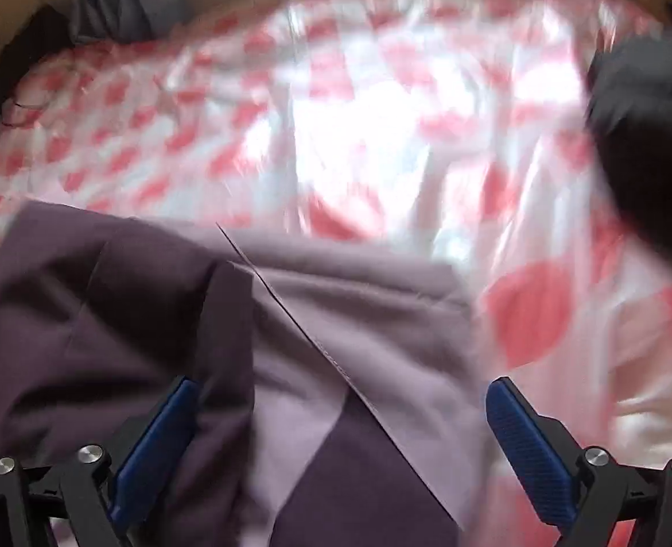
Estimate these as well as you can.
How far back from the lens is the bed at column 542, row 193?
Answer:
23.8 cm
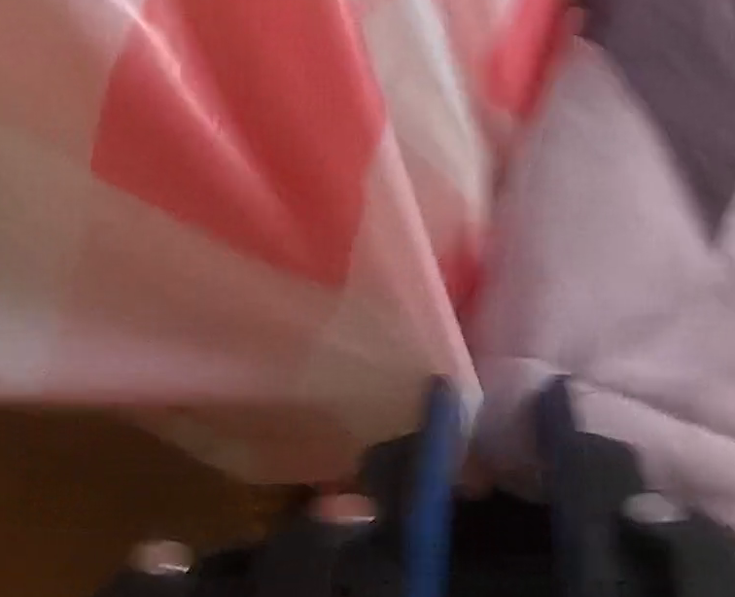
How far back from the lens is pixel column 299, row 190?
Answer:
11.0 cm
